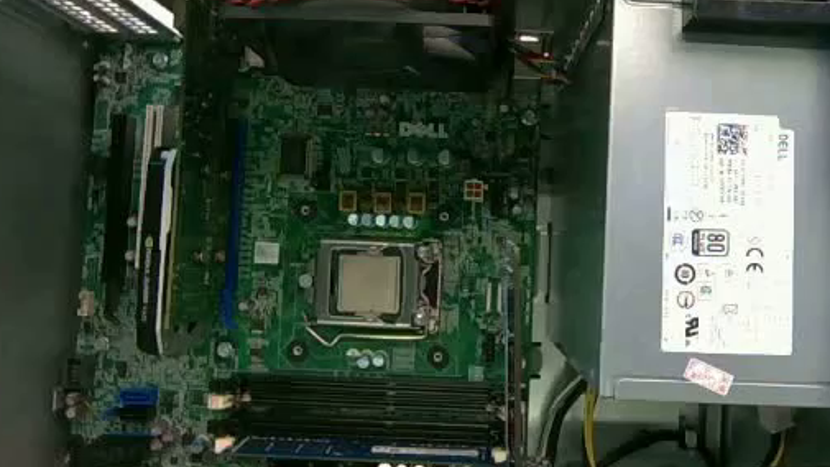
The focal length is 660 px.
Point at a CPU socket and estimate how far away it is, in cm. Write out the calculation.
Pixel: (373, 283)
Opposite edges: (318, 281), (439, 287)
Apparent span = sqrt((439 - 318)^2 + (287 - 281)^2) = 121 px
Physical span: about 6.4 cm
Depth = focal length * physical span / apparent span = 660 * 6.4 / 121 = 34.9 cm
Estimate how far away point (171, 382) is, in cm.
34.4
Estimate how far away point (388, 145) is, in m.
0.353
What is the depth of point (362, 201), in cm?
35.0
